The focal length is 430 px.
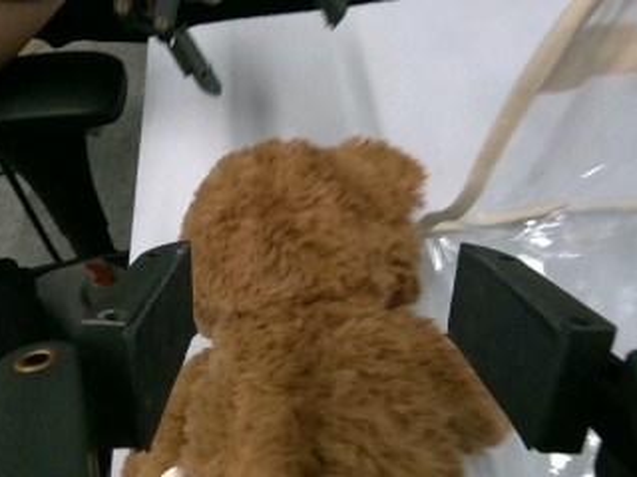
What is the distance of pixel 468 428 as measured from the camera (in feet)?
0.680

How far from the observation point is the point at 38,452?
0.150 feet

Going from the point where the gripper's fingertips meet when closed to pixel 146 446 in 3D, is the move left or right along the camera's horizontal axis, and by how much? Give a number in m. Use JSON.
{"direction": "left", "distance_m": 0.027}

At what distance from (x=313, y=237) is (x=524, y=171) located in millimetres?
243

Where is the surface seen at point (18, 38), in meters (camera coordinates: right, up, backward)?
(-0.263, 0.176, -0.355)

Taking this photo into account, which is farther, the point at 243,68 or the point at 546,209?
the point at 243,68

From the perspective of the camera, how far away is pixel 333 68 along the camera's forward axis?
42.2cm

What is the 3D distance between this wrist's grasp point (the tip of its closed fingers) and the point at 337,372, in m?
0.075

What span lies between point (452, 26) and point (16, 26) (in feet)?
1.331

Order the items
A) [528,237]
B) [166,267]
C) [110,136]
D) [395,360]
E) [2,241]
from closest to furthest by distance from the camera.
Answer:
[166,267], [395,360], [528,237], [2,241], [110,136]

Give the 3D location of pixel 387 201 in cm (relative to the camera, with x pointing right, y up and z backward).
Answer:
(3.5, 1.9, -22.9)

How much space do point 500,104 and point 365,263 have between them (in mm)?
274

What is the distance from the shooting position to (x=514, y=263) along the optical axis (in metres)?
0.091

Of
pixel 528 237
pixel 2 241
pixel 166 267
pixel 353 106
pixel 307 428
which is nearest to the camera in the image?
pixel 166 267

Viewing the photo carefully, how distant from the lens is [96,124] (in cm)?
37.3

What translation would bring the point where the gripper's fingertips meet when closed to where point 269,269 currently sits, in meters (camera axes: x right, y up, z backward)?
(-0.020, -0.007, -0.077)

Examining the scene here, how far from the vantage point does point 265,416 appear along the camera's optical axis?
16.0 centimetres

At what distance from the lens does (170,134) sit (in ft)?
1.260

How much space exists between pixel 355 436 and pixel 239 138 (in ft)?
0.945

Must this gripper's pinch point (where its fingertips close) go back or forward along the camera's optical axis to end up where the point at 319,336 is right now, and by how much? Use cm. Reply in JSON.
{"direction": "forward", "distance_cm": 6.7}

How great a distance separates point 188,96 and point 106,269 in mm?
195

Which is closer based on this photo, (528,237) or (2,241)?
(528,237)

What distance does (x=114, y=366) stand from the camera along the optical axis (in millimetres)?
64

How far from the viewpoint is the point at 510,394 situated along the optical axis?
3.22 inches

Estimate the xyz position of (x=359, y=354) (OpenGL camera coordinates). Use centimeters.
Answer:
(1.6, -4.7, -17.7)

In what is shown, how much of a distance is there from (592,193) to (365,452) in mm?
293

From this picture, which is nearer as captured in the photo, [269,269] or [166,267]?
[166,267]
